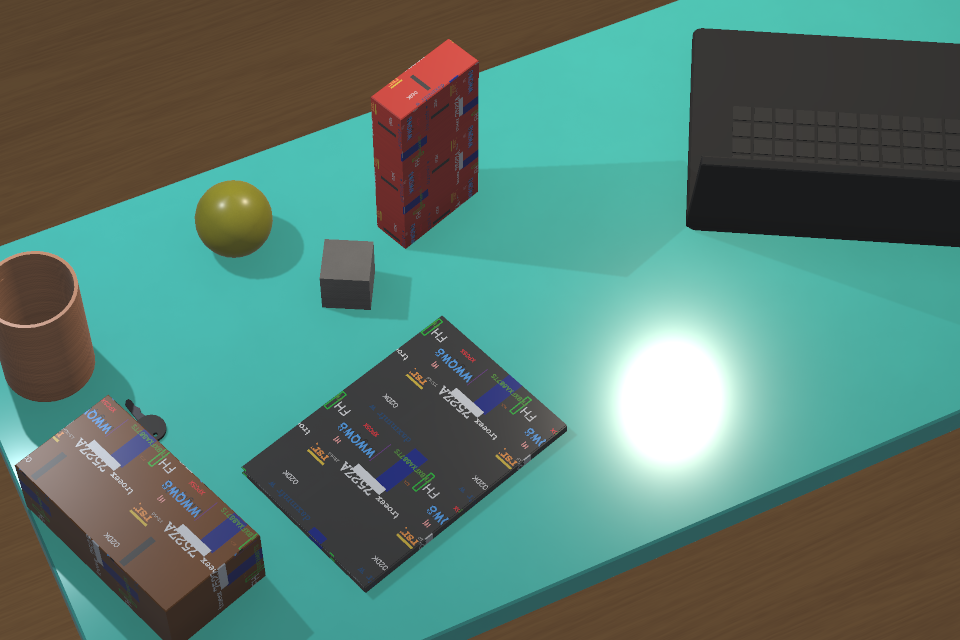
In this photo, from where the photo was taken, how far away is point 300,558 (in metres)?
1.864

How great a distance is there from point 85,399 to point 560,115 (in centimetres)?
50.6

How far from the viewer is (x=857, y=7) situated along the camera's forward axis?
221.0cm

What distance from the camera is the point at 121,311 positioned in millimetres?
2003

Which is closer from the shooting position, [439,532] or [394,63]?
[439,532]

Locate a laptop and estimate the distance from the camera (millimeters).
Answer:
(828, 124), 2110 millimeters

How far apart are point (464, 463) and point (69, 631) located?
0.991 m

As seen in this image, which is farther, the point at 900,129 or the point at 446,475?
the point at 900,129

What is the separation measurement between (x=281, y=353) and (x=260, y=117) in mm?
1264

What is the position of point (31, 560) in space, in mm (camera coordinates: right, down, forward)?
(-534, 286, 2799)

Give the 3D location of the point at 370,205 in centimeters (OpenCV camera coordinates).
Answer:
(-9.7, -10.1, 207.1)

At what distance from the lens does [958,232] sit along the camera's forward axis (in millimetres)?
1998

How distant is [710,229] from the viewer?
6.729ft

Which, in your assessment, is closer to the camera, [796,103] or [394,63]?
[796,103]

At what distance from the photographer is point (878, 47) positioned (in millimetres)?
2165

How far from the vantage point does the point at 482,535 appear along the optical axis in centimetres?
187.7

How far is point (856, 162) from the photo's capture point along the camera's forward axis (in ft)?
6.839

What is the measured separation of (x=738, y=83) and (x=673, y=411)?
35.7cm

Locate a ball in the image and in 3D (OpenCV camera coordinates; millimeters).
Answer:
(233, 218), at (-208, -86, 1986)
